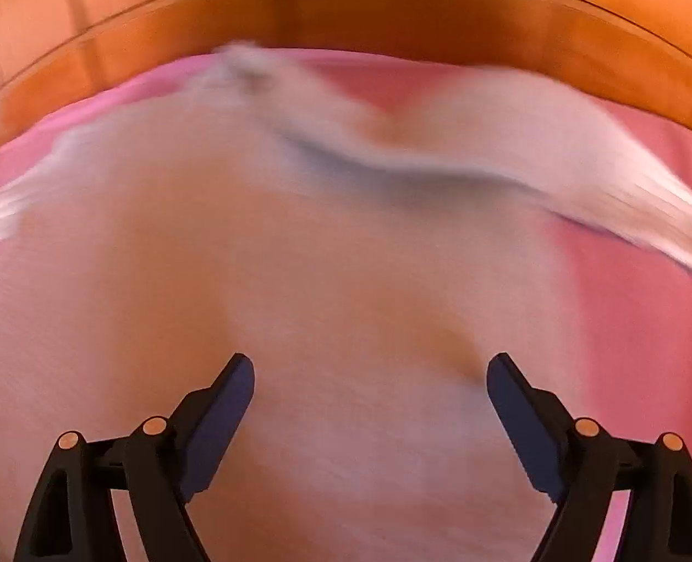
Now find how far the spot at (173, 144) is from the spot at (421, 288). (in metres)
I'd say 0.188 metres.
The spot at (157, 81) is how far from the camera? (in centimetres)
About 28.2 centimetres.
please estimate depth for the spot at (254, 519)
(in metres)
About 0.084 metres from the camera.
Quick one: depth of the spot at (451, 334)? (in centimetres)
Somewhere near 11.5 centimetres.
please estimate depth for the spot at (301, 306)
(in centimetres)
It's 12.5 centimetres away.
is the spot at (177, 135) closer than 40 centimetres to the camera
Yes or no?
Yes.
